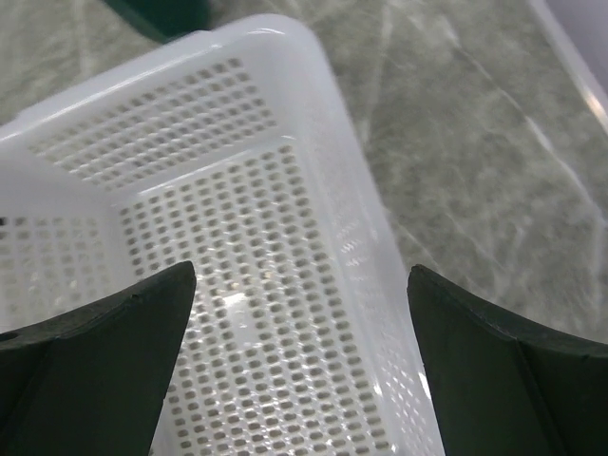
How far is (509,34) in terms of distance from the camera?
300mm

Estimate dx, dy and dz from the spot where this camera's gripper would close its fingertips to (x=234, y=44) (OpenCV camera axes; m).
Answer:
(-0.041, -0.127, 0.072)

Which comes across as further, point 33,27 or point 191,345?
point 33,27

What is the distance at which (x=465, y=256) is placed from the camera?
29.0cm

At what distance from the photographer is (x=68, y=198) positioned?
30.1cm

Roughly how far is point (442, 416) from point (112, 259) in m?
0.309

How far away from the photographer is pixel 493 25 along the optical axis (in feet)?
0.992

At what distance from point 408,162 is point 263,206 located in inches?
4.95

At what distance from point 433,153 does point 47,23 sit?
0.402 metres

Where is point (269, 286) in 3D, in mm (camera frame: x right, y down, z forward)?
(-35, 50, 310)

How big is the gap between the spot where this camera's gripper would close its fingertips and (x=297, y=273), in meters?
0.158

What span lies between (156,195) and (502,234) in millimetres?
292

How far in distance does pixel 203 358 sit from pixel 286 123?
0.679ft

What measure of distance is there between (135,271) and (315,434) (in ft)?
0.680

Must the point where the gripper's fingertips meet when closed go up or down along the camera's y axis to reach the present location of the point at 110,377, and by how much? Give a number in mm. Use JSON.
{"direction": "down", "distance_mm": 18}

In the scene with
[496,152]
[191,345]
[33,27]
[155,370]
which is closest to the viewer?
[155,370]

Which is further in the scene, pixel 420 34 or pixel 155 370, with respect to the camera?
pixel 420 34

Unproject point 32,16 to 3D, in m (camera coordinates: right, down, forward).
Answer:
(-0.285, -0.214, 0.378)

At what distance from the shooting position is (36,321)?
261 mm

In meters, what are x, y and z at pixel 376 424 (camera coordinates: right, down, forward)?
(0.050, 0.153, 0.286)

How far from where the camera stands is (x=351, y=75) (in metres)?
0.319

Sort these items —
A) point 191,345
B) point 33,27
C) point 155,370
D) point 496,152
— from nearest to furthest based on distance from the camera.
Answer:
point 155,370 < point 496,152 < point 191,345 < point 33,27

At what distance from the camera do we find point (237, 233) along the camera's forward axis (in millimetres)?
317

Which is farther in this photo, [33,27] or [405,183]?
[33,27]

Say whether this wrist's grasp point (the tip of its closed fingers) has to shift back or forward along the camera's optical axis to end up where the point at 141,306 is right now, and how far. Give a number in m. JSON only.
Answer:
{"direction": "back", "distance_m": 0.045}

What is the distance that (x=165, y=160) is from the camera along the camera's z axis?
0.308 m

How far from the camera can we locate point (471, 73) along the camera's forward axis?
302mm
